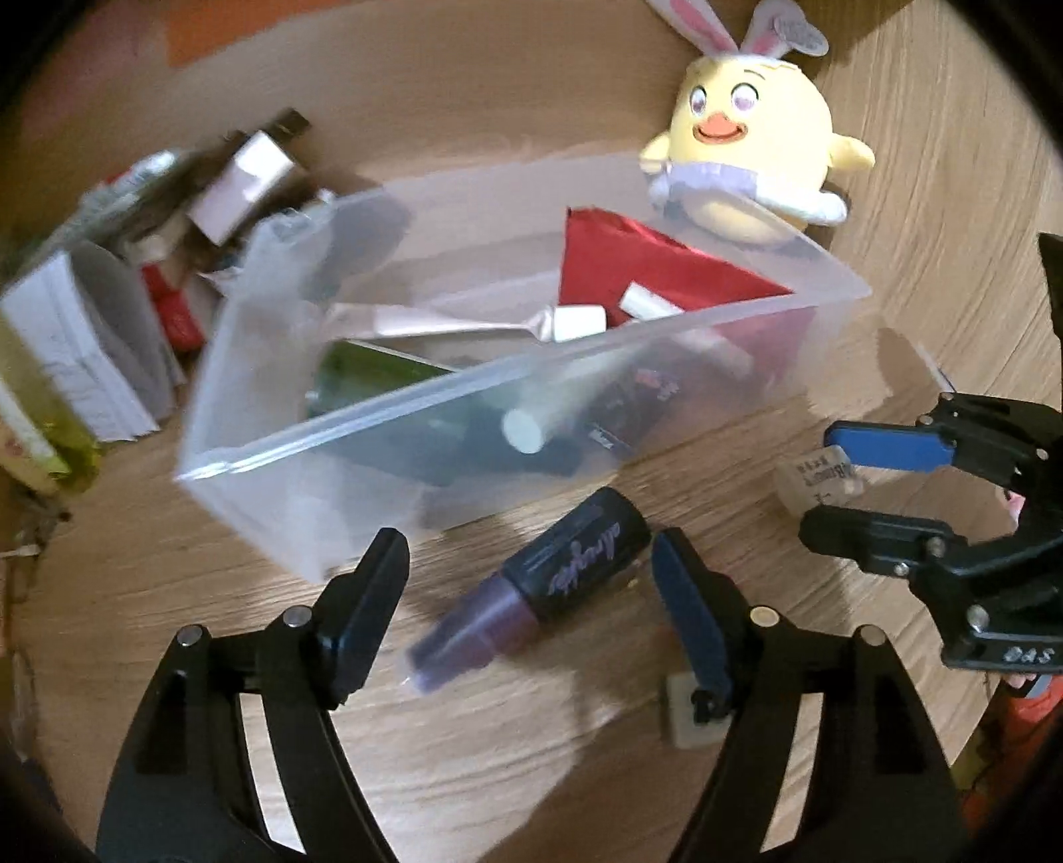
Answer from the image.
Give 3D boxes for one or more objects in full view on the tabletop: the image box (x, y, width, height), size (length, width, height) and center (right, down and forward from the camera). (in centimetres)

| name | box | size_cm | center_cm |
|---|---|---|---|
| purple marker | [407, 487, 244, 207] | [8.5, 2.3, 2.5] | [-0.2, 5.2, 11.9] |

